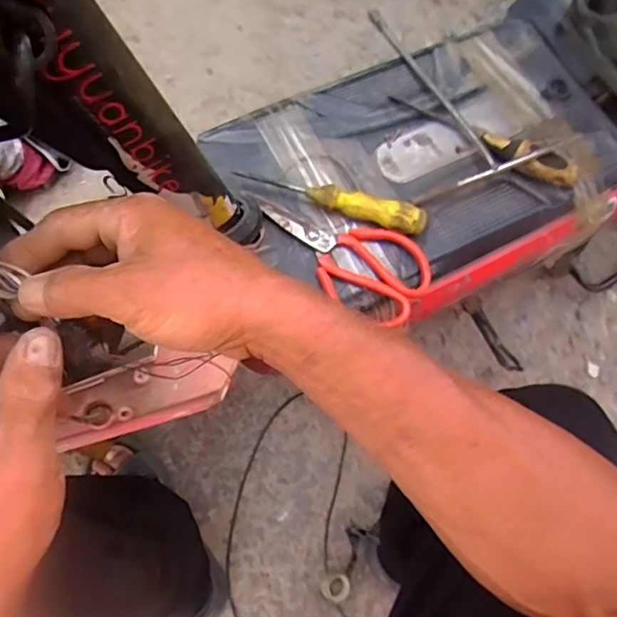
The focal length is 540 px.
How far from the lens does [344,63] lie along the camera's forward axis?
112.1 centimetres

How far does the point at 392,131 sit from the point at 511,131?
141 mm

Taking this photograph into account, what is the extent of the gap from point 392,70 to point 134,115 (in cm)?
38.7

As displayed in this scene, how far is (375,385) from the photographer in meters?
0.269

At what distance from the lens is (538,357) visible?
2.910ft

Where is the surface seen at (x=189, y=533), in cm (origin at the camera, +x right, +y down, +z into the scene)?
(-15.7, 29.9, 73.3)

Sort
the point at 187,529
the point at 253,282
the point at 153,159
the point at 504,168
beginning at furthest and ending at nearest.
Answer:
the point at 187,529 → the point at 504,168 → the point at 153,159 → the point at 253,282

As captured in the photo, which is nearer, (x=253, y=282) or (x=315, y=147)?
(x=253, y=282)

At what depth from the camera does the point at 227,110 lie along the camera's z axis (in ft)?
3.417

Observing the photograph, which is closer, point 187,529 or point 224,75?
point 187,529

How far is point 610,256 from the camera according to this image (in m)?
0.982

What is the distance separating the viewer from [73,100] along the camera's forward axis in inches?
12.36

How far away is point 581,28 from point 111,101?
0.582m

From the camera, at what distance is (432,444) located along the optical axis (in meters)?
0.270

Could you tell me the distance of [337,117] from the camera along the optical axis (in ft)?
2.002

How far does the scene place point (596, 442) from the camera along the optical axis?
38.4 centimetres

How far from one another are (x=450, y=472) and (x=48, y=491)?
18.8 cm

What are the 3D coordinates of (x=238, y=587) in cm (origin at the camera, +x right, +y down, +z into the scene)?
(-9.8, 39.2, 77.5)

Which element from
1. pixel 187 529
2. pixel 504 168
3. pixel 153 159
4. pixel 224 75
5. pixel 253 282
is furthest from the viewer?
pixel 224 75

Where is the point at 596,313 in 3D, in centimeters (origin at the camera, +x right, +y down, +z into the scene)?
(49.6, 0.8, 92.3)

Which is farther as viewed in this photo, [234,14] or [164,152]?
[234,14]

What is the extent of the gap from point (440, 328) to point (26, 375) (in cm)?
74.1

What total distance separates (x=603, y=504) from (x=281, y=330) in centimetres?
17.5
